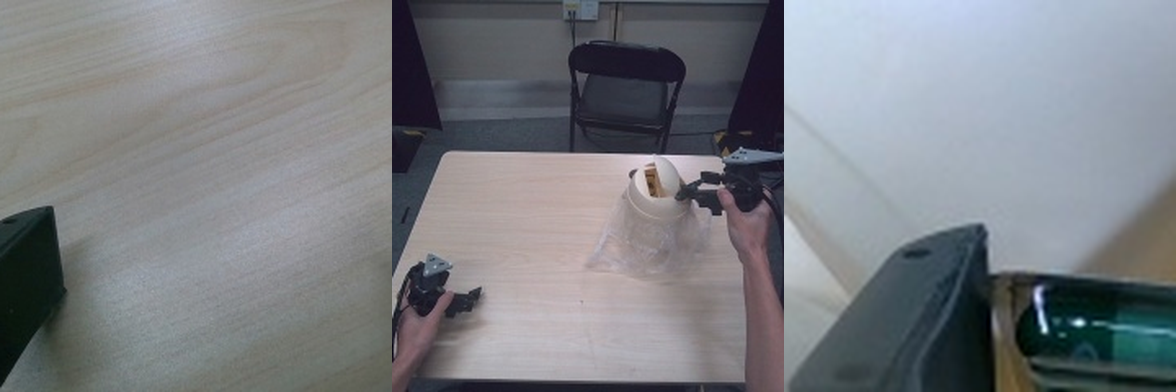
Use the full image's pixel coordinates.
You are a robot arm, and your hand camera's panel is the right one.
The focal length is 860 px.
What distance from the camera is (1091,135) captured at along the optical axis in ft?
0.432

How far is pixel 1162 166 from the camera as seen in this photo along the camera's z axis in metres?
0.135

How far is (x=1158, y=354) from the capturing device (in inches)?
3.31

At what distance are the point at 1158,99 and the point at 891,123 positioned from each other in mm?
42

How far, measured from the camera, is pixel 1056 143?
13.0cm

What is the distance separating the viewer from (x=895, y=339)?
78 millimetres

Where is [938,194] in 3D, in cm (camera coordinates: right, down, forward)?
(-0.5, 0.0, 12.8)

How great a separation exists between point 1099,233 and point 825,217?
40 millimetres

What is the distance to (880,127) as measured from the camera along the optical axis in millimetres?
128

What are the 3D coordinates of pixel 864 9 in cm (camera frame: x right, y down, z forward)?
(-1.6, -2.7, 13.0)

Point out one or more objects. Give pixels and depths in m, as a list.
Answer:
- white swing-lid bin (1001, 96): 0.129 m

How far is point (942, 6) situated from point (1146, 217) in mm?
46

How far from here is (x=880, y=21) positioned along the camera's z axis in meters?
0.130

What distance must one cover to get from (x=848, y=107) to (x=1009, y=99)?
23 mm

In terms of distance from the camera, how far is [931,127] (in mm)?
128
